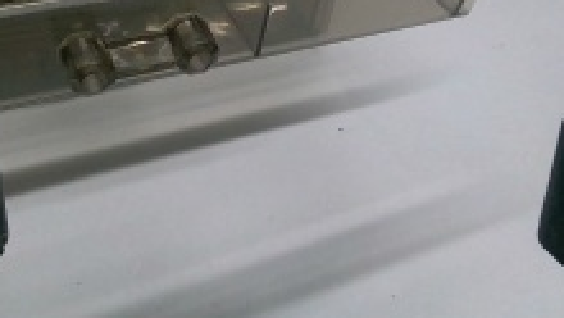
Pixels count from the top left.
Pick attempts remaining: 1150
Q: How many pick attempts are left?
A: 1150 pick attempts
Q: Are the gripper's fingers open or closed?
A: The fingers are open, with a wide gap between them.
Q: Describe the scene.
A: A pale, nearly bare surface fills most of the view, with soft grey shadows running diagonally across it. Along the top is part of a transparent, smoky-tinted plastic object with two short round knobs. Dark gripper tips show at the left and right edges.
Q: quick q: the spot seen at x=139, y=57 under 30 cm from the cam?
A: Yes
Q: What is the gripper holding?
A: Nothing.
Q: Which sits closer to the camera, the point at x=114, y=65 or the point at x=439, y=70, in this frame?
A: The point at x=114, y=65
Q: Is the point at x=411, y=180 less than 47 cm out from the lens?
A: Yes
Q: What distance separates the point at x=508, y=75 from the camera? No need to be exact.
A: 28 cm
